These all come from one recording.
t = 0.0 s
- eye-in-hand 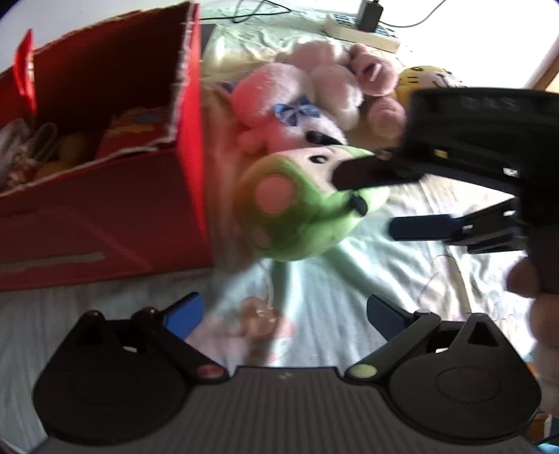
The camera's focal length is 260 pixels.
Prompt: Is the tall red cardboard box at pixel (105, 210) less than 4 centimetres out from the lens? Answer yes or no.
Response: No

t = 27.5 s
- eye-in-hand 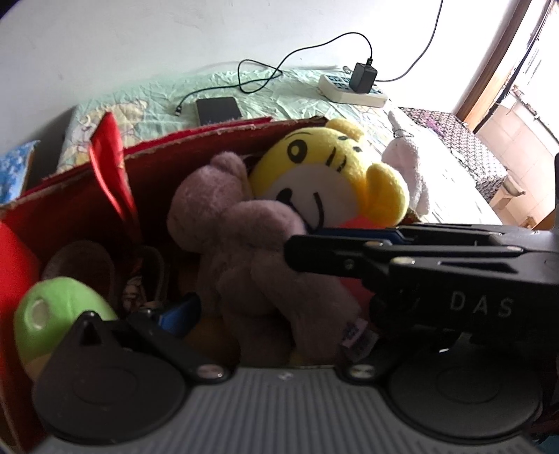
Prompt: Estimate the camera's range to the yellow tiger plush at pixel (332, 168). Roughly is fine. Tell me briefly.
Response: The depth is 16 centimetres.

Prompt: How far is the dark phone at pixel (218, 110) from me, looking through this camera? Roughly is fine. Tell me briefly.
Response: Approximately 40 centimetres.

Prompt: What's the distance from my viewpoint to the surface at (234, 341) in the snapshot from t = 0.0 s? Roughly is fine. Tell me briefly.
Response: Approximately 17 centimetres.

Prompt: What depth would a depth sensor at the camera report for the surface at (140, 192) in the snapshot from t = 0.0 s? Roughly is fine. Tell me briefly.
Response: 9 centimetres from the camera.

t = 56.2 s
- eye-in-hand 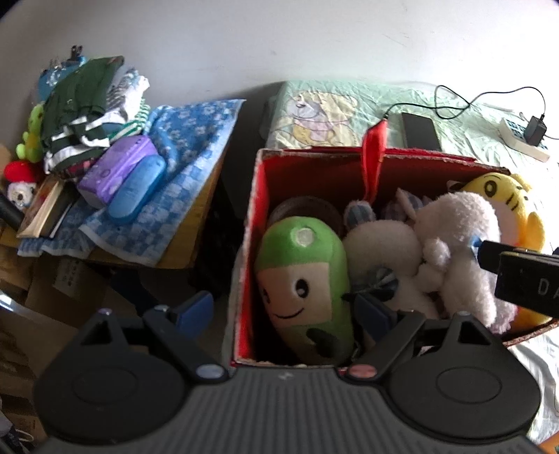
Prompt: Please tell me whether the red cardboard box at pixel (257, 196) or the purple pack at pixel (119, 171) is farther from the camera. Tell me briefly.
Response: It's the purple pack.

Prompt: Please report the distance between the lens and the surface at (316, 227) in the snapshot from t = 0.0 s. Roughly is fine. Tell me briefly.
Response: Maybe 15 centimetres.

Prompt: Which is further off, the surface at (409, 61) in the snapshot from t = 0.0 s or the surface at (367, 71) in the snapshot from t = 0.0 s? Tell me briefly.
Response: The surface at (409, 61) in the snapshot from t = 0.0 s is the more distant one.

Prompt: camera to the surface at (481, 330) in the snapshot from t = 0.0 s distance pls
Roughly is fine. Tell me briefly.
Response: It's 7 centimetres away.

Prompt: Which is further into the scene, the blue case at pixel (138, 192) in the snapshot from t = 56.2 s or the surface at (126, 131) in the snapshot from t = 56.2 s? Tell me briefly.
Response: The farther one is the surface at (126, 131) in the snapshot from t = 56.2 s.

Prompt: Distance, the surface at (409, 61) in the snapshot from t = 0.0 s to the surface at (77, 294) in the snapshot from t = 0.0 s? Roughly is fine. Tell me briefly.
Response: Roughly 66 centimetres in a straight line.

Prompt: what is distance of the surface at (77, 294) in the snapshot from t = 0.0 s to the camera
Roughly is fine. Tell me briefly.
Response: Around 16 centimetres.

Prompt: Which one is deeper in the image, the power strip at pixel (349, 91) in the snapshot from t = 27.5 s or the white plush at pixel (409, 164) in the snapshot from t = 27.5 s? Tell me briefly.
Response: It would be the power strip.

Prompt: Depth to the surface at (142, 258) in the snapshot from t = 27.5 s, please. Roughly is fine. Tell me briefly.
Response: About 18 centimetres.

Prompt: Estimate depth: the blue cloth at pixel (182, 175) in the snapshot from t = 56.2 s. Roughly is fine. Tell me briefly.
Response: Roughly 40 centimetres.

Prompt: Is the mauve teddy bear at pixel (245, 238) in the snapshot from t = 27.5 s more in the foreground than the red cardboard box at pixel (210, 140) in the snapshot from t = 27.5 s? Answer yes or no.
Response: Yes

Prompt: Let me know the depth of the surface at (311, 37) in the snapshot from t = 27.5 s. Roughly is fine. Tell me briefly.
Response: I'd estimate 53 centimetres.

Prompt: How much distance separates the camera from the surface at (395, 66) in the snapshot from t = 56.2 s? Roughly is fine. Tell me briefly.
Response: It's roughly 50 centimetres from the lens.

